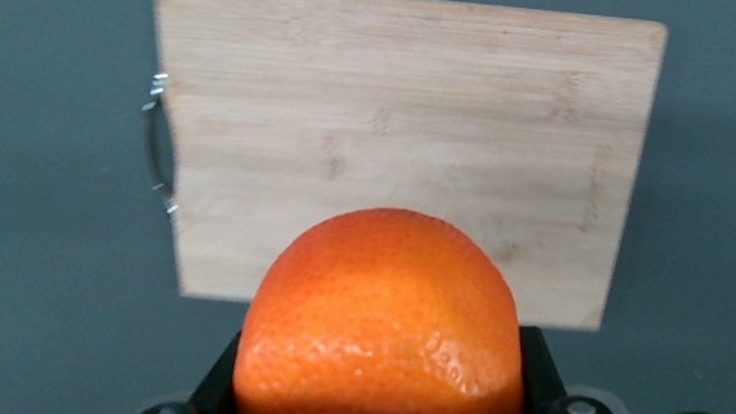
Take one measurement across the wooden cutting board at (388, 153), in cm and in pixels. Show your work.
Physical span ~ 32.8 cm
Edge pixels: (171, 135), (634, 175)
Span in pixels = sqrt((634 - 171)**2 + (175 - 135)**2) = 465 px
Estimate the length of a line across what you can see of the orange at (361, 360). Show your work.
Physical span ~ 6.0 cm
Edge pixels: (237, 360), (519, 360)
Span in pixels = 519 - 237 = 282 px
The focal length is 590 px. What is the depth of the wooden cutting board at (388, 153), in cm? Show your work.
Depth = focal length * physical span / span in pixels = 590 * 32.8 / 465 = 41.6 cm
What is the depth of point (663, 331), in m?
0.474
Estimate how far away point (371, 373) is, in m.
0.114
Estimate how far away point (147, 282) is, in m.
0.468
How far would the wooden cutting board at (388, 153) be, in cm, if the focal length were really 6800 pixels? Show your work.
Depth = focal length * physical span / span in pixels = 6800 * 32.8 / 465 = 479.7 cm
